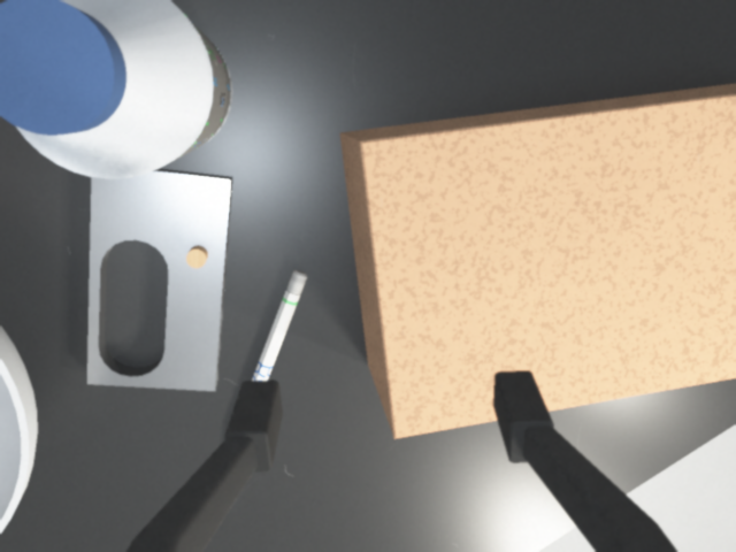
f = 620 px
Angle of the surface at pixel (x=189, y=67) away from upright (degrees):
28
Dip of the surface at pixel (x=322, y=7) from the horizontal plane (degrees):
0
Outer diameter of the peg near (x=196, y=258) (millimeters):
9
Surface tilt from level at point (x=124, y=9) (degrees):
62
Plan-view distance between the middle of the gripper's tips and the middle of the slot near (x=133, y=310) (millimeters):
106
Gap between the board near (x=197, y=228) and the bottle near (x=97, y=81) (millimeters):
8
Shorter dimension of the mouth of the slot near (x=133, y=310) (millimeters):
32
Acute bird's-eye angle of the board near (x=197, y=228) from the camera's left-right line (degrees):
83
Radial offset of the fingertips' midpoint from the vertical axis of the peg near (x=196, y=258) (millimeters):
71
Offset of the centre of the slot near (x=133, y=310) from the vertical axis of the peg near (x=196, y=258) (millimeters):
44
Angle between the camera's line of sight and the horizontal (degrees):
73
